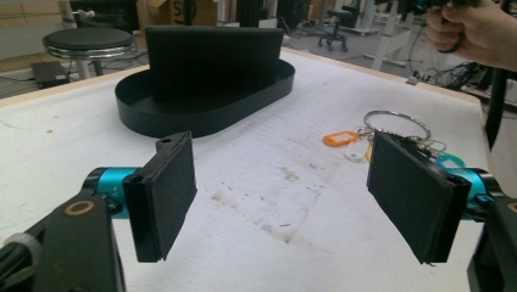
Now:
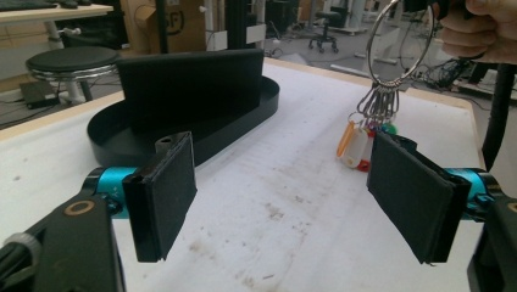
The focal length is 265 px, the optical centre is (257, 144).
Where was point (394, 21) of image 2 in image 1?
[405, 24]
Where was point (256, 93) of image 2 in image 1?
[272, 72]
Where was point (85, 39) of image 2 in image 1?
[96, 24]
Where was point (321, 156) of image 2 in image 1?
[333, 132]
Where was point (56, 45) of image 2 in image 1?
[70, 26]
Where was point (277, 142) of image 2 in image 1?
[291, 118]
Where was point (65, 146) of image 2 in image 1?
[91, 108]
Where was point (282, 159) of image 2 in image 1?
[296, 133]
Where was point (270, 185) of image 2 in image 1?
[285, 153]
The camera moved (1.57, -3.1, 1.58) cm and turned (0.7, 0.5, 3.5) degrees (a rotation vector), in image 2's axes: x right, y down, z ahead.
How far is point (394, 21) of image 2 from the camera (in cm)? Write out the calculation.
Match in image 1: (405, 24)
Lens distortion: small
With the camera's turn undone = (405, 24) rotated by (-0.7, -0.5, -3.5) degrees = (394, 20)
Shift in y = 20 - 21 = -1 px, too small to triangulate
Estimated depth ≈ 288.7 cm
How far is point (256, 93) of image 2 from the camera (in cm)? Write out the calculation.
Match in image 1: (272, 72)
Lens distortion: small
With the camera's turn undone = (272, 72) rotated by (-0.7, -0.5, -3.5) degrees = (265, 75)
Shift in y = 75 - 93 = -18 px
Pixels from centre = 75 - 144 = -69 px
Depth = (focal length * move down - pixels from centre * move ahead) / shift = (265 * (-3.1) - (-69) * 1.58) / (-18) = (-821.5 - (-109.02)) / (-18) = -712.48 / (-18) = 39.6 cm
